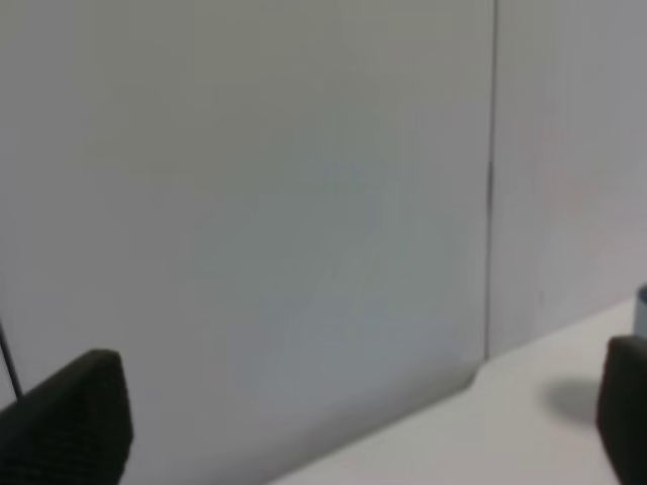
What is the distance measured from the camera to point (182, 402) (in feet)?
1.496

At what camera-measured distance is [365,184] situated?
496 mm

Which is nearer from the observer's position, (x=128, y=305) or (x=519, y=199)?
(x=128, y=305)

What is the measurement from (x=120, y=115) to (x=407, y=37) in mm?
227

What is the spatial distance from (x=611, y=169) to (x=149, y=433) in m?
0.511

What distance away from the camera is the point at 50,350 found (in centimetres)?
39.7

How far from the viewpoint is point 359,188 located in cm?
49.4

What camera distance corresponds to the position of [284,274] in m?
0.477

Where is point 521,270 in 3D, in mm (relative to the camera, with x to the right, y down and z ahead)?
(197, 31, 613)

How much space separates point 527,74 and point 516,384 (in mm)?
282

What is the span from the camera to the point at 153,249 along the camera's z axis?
1.369 ft

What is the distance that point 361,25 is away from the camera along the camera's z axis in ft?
1.496

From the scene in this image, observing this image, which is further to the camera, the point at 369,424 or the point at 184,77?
the point at 369,424

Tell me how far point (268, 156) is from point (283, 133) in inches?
0.78

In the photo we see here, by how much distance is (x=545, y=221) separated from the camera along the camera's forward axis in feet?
2.009

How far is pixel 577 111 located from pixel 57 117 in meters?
0.462

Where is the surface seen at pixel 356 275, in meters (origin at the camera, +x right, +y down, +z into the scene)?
(0.028, 0.030, 0.513)

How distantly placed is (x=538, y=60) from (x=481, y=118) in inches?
3.00

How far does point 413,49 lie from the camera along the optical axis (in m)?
0.484

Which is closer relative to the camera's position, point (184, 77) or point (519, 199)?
point (184, 77)

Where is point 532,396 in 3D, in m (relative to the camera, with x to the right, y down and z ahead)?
(0.188, 0.141, 0.555)
